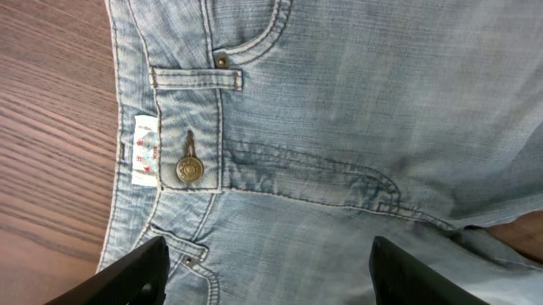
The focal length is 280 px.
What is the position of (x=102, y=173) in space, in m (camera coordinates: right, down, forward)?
(-0.121, 0.014, 0.195)

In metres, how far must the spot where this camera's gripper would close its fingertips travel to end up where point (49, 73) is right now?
0.168

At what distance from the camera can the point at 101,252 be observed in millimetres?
227

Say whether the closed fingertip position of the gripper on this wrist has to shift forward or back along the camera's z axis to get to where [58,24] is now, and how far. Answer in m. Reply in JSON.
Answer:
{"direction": "forward", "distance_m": 0.056}

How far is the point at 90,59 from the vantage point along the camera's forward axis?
16.1cm

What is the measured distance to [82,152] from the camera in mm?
186

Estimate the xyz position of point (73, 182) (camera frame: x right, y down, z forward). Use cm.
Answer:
(-14.3, 2.1, 19.6)

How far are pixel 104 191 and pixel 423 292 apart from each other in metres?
0.210

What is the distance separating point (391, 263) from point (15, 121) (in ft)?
0.734

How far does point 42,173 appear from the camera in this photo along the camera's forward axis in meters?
0.190

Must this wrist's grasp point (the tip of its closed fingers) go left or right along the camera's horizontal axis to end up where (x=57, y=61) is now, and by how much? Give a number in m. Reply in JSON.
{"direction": "left", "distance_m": 0.125}

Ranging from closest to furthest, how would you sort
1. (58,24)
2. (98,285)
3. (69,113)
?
(98,285), (58,24), (69,113)

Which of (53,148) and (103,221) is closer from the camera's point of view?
(53,148)

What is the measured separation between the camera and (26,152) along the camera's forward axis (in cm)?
18.2

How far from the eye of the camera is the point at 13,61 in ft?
0.515

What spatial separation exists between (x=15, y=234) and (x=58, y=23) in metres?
0.167

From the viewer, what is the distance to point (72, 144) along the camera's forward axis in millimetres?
183

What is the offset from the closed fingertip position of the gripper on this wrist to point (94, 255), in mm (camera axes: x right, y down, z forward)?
(-148, 52, 133)

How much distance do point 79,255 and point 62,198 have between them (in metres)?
0.058

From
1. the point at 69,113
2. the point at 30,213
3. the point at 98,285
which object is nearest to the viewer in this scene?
the point at 98,285

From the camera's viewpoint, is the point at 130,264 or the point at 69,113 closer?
the point at 130,264

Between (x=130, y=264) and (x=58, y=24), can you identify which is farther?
(x=58, y=24)

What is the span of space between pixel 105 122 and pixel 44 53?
49 mm

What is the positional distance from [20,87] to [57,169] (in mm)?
57

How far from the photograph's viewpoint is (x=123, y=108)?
0.171 meters

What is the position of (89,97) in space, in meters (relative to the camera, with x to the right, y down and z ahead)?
(-0.114, -0.035, 0.170)

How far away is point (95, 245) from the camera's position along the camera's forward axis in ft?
0.732
